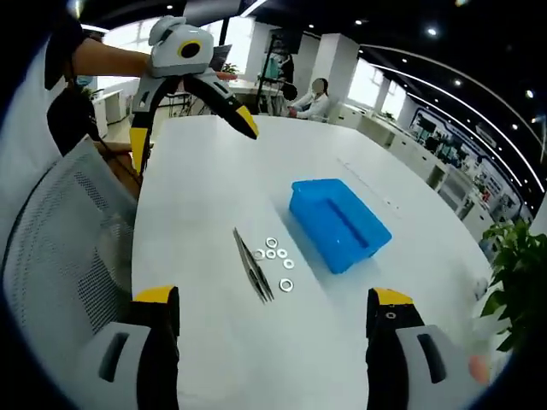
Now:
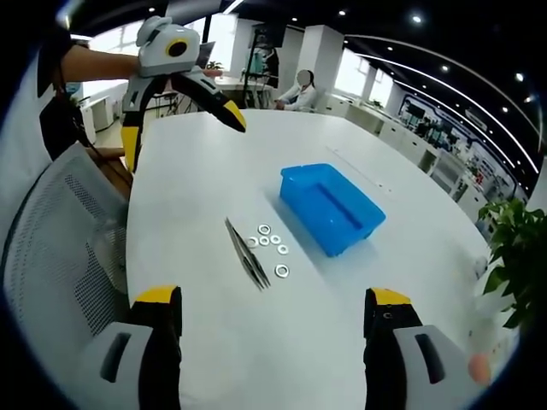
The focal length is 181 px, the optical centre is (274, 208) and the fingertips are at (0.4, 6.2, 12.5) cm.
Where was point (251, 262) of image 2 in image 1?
[257, 275]
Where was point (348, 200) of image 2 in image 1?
[356, 217]
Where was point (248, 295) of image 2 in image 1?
[252, 307]
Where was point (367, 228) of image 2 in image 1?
[372, 247]
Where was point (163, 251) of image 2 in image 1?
[170, 255]
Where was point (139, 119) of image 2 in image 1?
[149, 119]
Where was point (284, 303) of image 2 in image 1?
[286, 317]
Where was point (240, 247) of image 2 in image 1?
[247, 259]
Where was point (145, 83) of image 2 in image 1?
[157, 83]
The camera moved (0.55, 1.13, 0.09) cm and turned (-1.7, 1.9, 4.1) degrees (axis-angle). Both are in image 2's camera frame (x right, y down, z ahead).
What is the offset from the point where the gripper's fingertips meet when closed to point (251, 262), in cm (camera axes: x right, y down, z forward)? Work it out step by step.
Same point in image 1: (257, 275)
Lens distortion: small
Corrected for the turn = (257, 275) rotated by (1.7, -1.9, -4.1) degrees = (256, 270)
Parallax in y = 270 - 262 = 8 px, too small to triangulate
Depth by eye ≈ 22.6 cm
Right of the camera ≈ -3.0 cm
Down from the camera ≈ 7.0 cm
From the fingertips = (right, down, depth) - fingertips = (-3.0, 7.0, 22.6) - (0.4, 6.2, 12.5) = (-3.4, 0.8, 10.1) cm
Would closing now pinch that exact spot? no
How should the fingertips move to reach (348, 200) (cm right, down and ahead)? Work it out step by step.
Same point in image 1: (356, 217)
Lens distortion: small
Corrected for the turn = (356, 217) rotated by (1.7, -1.9, -4.1) degrees = (349, 206)
Parallax in y = 206 - 200 = 6 px, too small to triangulate
Depth by eye ≈ 32.8 cm
Right of the camera ≈ 14.2 cm
Down from the camera ≈ -1.6 cm
From the fingertips = (right, down, depth) - fingertips = (14.2, -1.6, 32.8) - (0.4, 6.2, 12.5) = (13.8, -7.8, 20.3) cm
Would closing now pinch that exact spot? no
